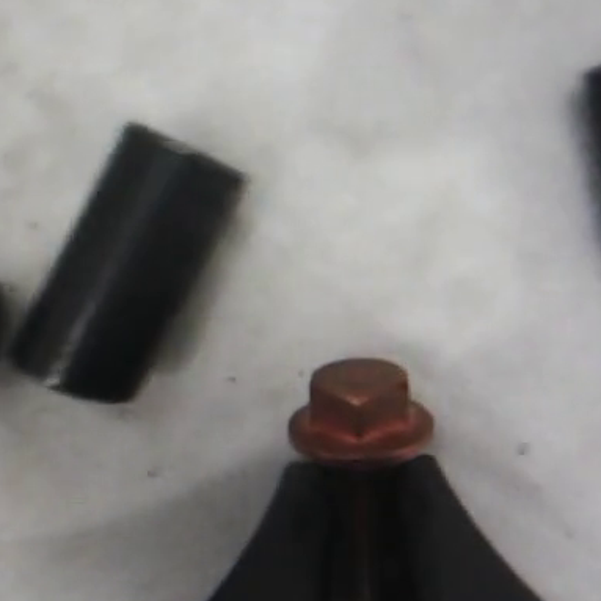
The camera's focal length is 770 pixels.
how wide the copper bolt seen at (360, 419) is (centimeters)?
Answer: Around 1.8 centimeters.
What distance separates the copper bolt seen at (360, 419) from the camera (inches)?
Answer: Around 3.9 inches.
